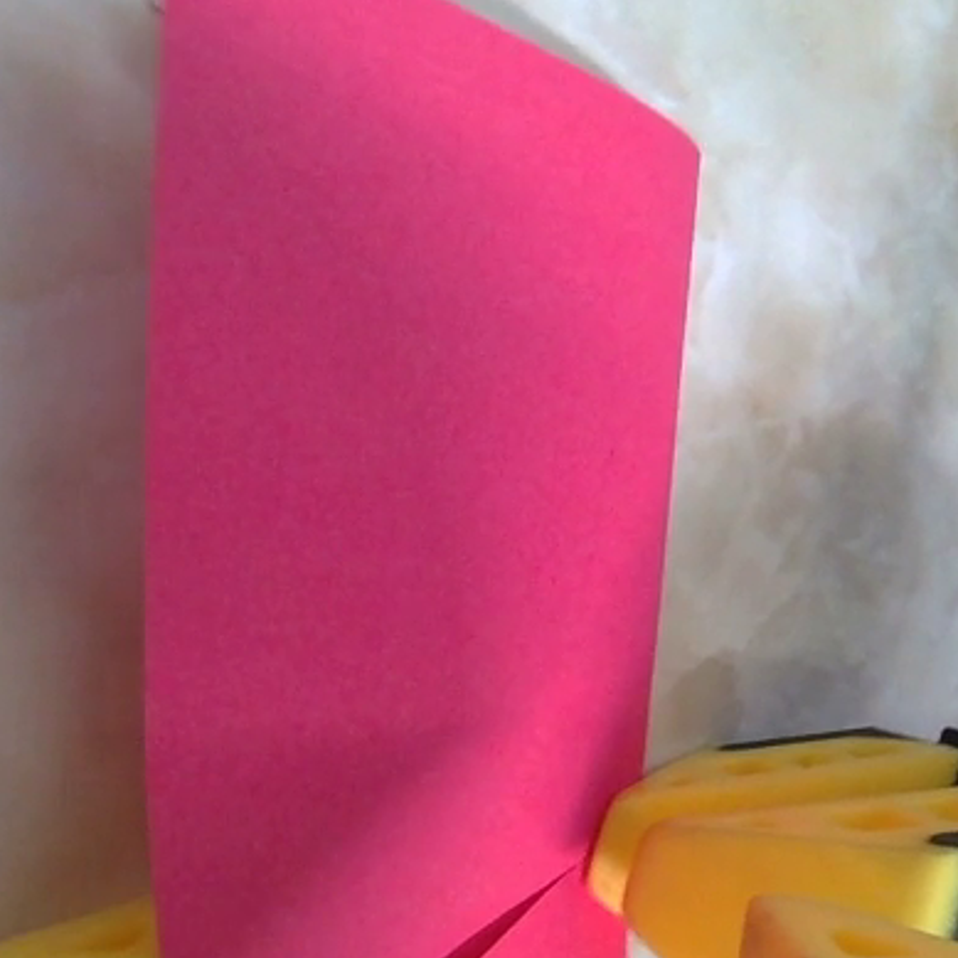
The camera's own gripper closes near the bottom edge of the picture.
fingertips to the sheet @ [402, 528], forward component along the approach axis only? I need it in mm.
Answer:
23
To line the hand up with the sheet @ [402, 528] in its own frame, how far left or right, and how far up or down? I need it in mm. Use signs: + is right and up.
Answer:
[-9, 33]
